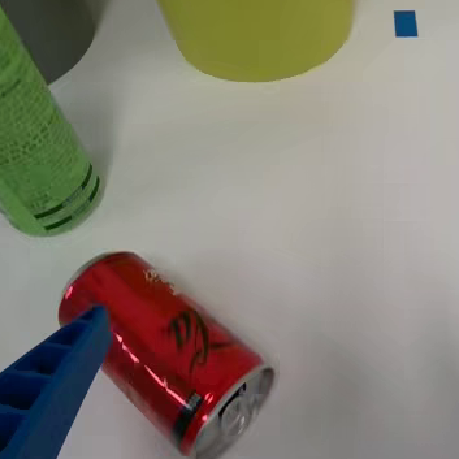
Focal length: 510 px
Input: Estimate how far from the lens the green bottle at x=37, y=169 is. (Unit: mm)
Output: 289 mm.
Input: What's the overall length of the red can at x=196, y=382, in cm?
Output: That's around 11.2 cm.
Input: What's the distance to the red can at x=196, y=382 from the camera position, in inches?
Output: 8.4 in.
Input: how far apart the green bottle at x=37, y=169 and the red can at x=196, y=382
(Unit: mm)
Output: About 158 mm apart.
